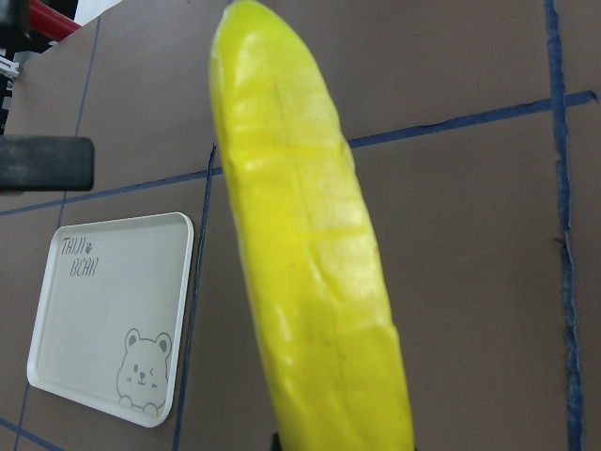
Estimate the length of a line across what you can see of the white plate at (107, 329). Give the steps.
Physical span ≈ 27.1 cm
Opposite edges: (96, 408), (121, 220)
Apparent span = √((121 - 96)² + (408 - 220)²) = 190 px
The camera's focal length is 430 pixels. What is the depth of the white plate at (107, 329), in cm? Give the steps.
Depth = focal length · physical span / apparent span = 430 · 27.1 / 190 = 61.3 cm
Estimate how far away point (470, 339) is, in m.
0.34
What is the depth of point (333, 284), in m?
0.13
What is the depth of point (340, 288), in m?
0.13
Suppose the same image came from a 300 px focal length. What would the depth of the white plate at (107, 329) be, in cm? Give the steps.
Depth = focal length · physical span / apparent span = 300 · 27.1 / 190 = 42.8 cm
